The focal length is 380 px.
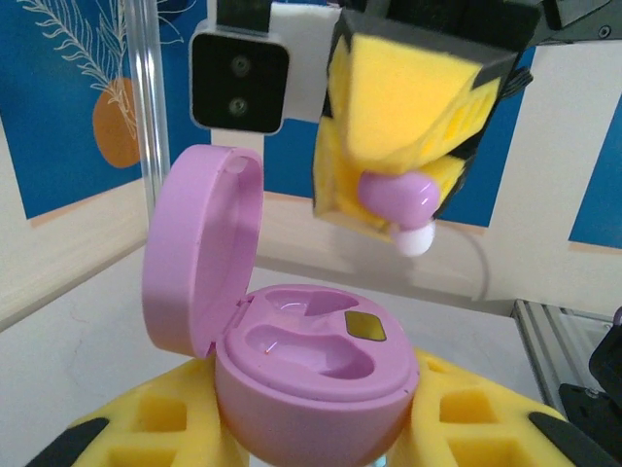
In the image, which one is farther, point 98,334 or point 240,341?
point 98,334

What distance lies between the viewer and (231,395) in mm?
65

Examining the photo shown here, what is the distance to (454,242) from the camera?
0.678 meters

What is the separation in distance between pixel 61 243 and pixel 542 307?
0.824m

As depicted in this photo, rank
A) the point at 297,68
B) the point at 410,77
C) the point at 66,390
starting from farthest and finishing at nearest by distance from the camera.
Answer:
the point at 66,390 → the point at 297,68 → the point at 410,77

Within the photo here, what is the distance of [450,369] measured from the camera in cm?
7.8

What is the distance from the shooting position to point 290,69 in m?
0.172

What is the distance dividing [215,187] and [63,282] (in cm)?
70.5

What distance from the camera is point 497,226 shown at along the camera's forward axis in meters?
0.646

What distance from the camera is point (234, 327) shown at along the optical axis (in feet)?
0.252

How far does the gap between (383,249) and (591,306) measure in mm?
366

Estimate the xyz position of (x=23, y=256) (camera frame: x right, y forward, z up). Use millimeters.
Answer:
(-426, 560, -37)

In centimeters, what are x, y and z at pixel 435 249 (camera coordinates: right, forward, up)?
(22.5, 69.3, -3.3)

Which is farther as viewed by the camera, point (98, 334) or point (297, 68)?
point (98, 334)

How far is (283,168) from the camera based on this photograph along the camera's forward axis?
725 mm

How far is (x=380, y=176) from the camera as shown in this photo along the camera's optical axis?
0.094 meters

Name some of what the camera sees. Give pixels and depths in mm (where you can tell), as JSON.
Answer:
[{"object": "pink earbud", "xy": [403, 199], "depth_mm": 93}, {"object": "pink case", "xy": [311, 375], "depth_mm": 64}, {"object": "lid", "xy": [199, 253]}]

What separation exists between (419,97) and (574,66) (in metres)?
0.604
